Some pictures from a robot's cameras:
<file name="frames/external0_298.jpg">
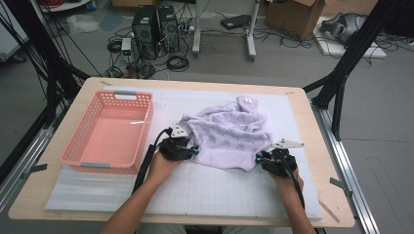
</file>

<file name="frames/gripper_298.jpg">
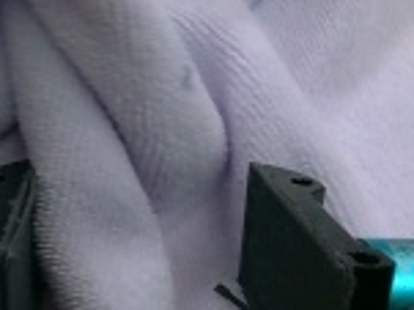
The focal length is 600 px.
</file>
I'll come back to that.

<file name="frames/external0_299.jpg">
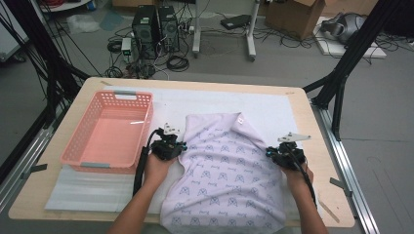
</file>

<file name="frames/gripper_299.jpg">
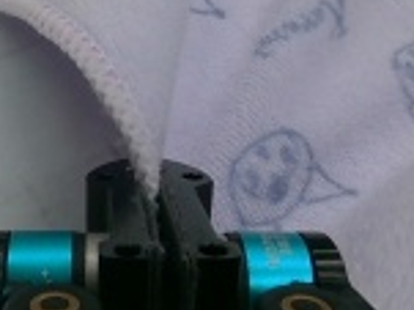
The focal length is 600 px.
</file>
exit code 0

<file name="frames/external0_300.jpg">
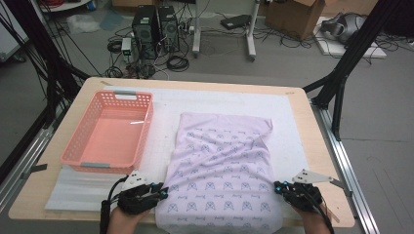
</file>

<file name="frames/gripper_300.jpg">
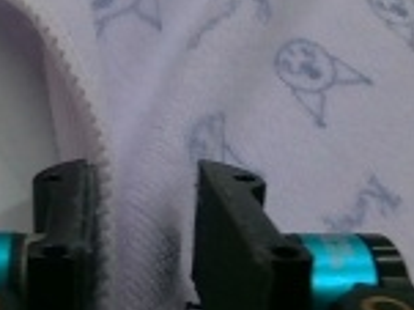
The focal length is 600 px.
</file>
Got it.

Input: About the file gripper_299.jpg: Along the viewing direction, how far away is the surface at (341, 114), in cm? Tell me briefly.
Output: Close to 14.4 centimetres.
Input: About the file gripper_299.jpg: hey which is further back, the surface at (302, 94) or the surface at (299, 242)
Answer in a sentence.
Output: The surface at (302, 94) sits farther back.
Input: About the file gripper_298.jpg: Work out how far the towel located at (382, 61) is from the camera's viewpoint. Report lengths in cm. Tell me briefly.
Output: Maybe 14.9 centimetres.
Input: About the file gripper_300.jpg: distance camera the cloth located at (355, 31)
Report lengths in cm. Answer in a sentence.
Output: I'd estimate 18.6 centimetres.
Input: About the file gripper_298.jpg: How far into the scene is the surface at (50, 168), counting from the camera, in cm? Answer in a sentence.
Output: It's about 8.8 centimetres away.
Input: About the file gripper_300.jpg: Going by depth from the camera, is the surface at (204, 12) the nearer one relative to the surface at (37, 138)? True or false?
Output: False.
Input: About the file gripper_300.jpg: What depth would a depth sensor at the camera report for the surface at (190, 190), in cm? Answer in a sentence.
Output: The camera is 11.5 centimetres from the surface at (190, 190).
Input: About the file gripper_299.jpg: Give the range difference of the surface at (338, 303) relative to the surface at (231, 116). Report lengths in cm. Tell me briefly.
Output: Estimated -5.5 centimetres.
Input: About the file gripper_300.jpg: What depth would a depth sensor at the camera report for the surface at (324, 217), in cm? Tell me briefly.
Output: About 13.0 centimetres.
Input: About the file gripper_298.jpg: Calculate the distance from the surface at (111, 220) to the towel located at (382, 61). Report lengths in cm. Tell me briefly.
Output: 8.6 centimetres or so.
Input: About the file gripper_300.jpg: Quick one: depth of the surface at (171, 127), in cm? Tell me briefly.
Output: Maybe 12.3 centimetres.
